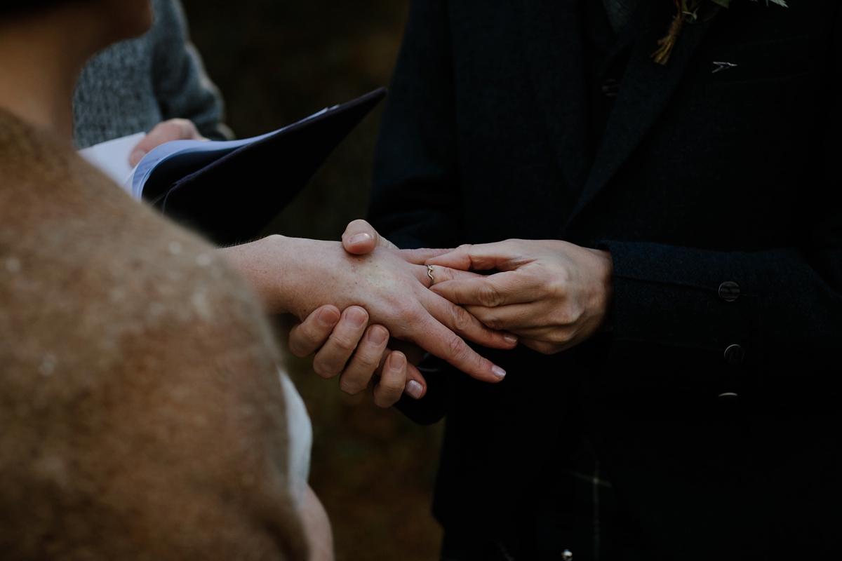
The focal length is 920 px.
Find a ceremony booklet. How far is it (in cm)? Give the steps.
Position in the image: (231, 172)
Opposite edges: (125, 189), (386, 93)
Size in pixels = √((386 − 125)² + (189 − 93)²) = 278 px
True size ≈ 22.0 cm
Depth = focal length × true size / size in pixels = 920 × 22.0 / 278 = 72.8 cm
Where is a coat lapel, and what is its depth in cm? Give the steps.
Position in the image: (639, 97)
Opposite edges: (567, 230), (668, 3)
Size in pixels = √((668 − 567)² + (230 − 3)²) = 248 px
True size ≈ 20.8 cm
Depth = focal length × true size / size in pixels = 920 × 20.8 / 248 = 77.2 cm
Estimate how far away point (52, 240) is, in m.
0.48
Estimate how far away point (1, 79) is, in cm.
55.5
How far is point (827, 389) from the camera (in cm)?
76.9
